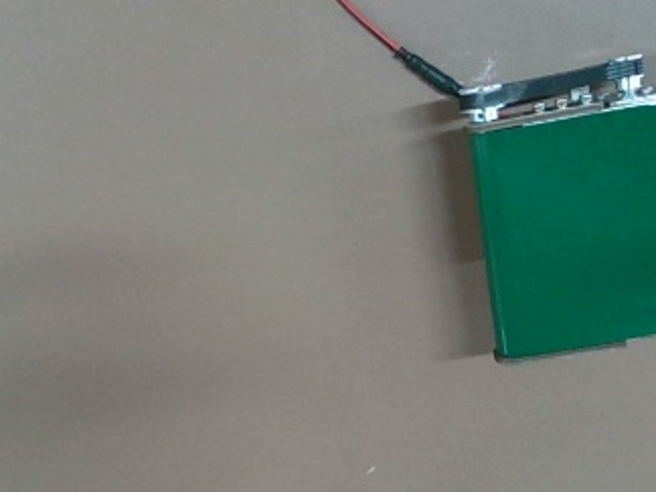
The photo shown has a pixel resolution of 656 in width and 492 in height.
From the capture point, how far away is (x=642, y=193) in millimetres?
507

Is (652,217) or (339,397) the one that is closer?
(652,217)

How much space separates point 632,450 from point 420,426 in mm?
162

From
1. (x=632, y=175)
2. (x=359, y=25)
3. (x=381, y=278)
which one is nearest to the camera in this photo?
(x=632, y=175)

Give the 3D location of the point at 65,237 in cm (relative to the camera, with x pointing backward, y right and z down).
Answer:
(-56.0, -19.3, -0.6)

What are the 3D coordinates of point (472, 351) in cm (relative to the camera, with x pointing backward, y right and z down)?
(-59.8, 10.5, 7.8)

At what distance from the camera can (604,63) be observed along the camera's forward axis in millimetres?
556

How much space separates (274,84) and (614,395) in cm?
34.2

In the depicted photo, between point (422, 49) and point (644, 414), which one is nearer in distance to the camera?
point (422, 49)

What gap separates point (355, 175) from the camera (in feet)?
1.85

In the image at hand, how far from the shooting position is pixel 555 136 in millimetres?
497

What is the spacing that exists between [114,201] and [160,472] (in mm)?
217

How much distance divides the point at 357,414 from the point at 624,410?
199 millimetres

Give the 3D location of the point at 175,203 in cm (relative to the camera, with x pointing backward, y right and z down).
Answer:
(-55.9, -11.1, -3.1)

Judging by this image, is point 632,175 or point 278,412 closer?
point 632,175

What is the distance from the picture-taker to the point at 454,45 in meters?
0.55

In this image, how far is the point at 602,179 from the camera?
50.4 centimetres

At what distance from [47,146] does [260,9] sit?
18.0 centimetres

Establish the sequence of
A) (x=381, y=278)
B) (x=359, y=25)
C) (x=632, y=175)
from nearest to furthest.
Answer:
1. (x=632, y=175)
2. (x=359, y=25)
3. (x=381, y=278)

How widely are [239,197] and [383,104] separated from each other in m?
0.12

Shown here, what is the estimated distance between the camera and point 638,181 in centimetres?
50.5

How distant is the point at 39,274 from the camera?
564mm

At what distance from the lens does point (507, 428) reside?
0.61 m
